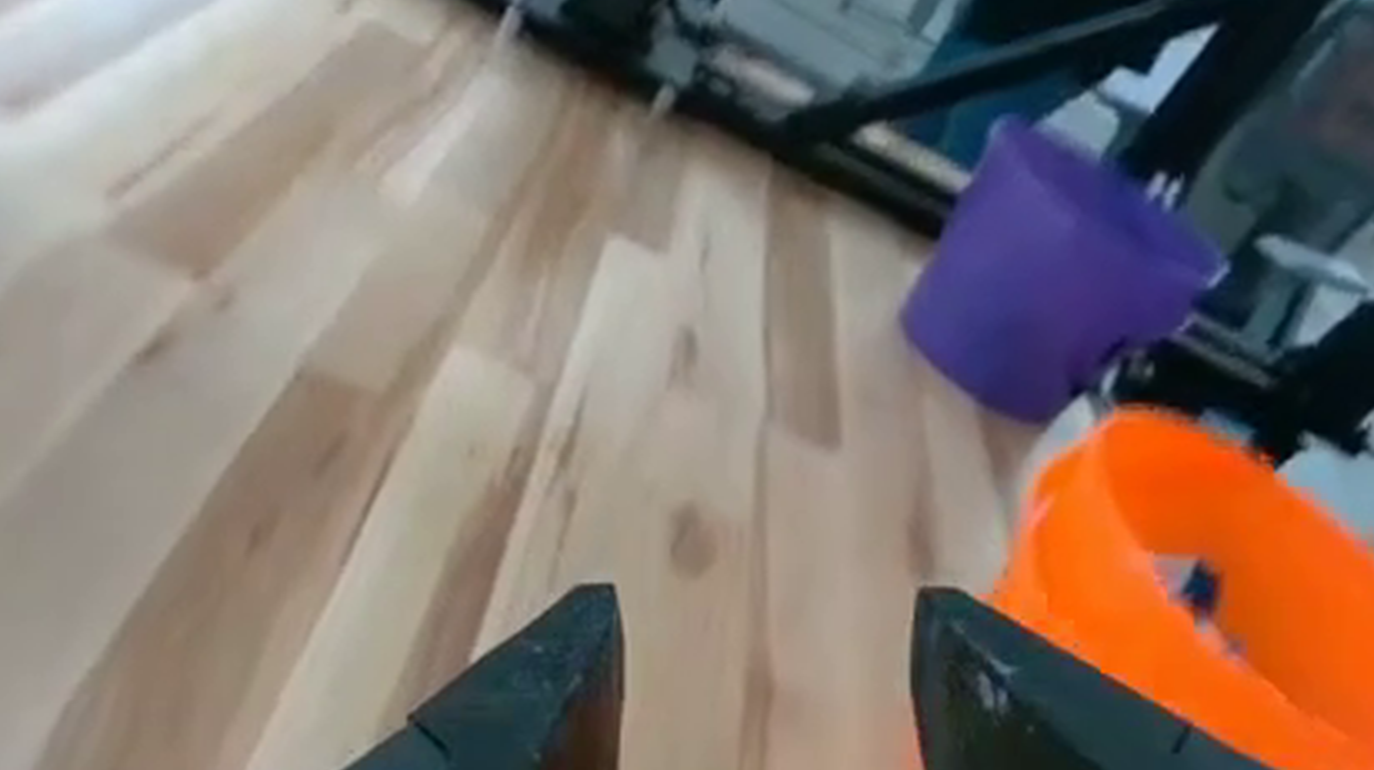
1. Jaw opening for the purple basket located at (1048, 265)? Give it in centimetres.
About 11.9 centimetres across.
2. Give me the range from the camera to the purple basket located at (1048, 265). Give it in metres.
The camera is 0.542 metres from the purple basket located at (1048, 265).
